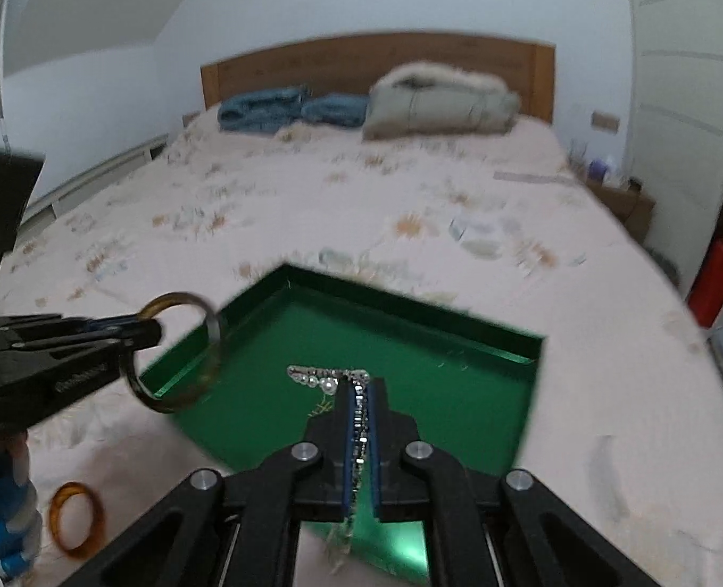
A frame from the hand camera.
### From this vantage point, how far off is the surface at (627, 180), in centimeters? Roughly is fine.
106 cm

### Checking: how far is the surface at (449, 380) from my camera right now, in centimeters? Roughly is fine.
26 cm

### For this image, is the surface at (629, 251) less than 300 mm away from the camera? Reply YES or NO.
NO

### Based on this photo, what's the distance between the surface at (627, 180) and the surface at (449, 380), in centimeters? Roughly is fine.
152 cm

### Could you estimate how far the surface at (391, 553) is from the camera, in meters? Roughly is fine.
0.15 m

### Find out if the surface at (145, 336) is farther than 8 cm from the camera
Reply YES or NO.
YES

